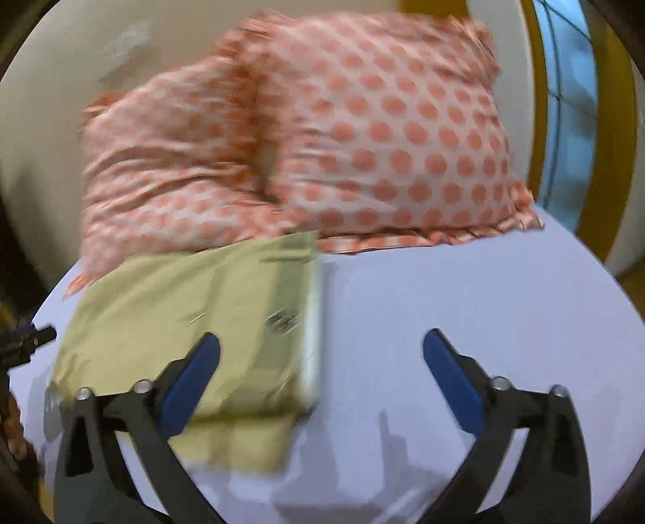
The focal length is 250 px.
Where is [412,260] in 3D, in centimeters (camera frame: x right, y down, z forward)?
(10.3, -0.3, 26.8)

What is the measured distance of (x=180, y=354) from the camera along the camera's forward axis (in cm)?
18.5

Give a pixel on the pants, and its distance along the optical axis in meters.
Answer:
(194, 323), 0.219 meters

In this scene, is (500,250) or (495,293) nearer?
(495,293)

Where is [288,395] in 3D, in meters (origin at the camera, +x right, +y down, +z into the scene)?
(-0.021, 0.085, 0.141)

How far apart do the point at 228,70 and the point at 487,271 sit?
50.0cm

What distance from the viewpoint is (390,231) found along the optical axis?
12.38 inches

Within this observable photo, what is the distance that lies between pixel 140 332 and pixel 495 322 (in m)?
0.355

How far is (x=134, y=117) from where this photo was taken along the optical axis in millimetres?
308

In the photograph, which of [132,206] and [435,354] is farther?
[132,206]

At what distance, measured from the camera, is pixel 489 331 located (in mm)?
174

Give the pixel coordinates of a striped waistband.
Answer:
(290,290)

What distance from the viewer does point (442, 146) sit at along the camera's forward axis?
0.256m

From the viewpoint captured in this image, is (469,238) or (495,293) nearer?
(495,293)

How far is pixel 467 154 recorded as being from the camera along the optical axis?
0.842 feet

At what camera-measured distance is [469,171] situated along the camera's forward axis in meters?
0.264

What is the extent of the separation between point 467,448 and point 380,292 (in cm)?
16.2

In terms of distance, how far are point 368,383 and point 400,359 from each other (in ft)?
0.103

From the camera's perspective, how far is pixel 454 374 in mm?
76
